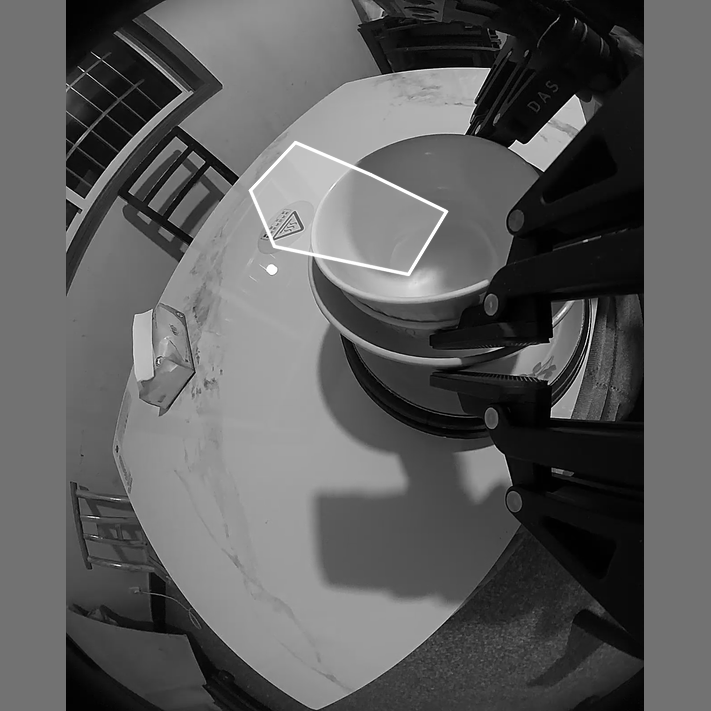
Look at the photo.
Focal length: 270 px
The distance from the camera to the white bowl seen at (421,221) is 6in.
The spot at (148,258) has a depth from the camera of 30in.
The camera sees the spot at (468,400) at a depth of 4in.
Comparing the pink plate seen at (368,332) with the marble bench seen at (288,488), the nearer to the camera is the pink plate.
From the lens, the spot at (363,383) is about 8in away.
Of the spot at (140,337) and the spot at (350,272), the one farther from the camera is the spot at (140,337).
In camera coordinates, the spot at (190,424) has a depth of 12in.
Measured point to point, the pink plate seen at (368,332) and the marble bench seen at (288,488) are 7in apart.
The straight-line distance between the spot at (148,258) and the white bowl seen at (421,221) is 45in.
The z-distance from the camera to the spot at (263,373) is 11in.
